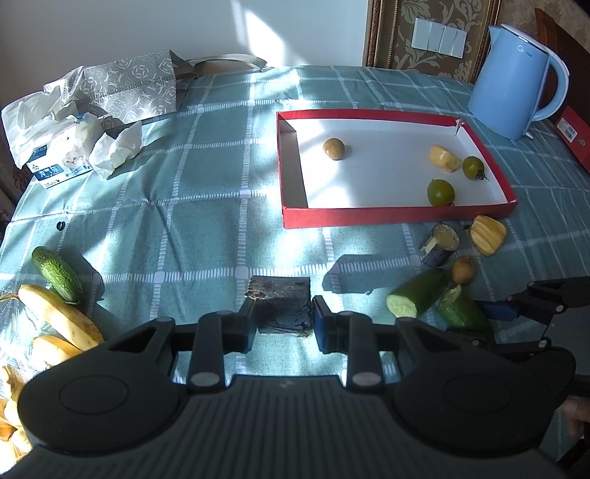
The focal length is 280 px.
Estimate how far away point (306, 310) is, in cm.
13.5
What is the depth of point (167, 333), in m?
0.083
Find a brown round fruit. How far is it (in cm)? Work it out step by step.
Location: (332, 147)
Edge pixels: (326, 140), (342, 156)
Apparent size = sqrt((342 - 326)^2 + (156 - 140)^2) = 23 px
True size ≈ 2.8 cm
Distance = focal length * true size / apparent size = 280 * 2.8 / 23 = 34.1 cm
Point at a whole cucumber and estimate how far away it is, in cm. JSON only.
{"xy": [54, 268], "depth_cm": 23.2}
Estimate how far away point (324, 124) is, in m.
0.380
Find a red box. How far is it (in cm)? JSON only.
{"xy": [406, 125], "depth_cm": 38.0}
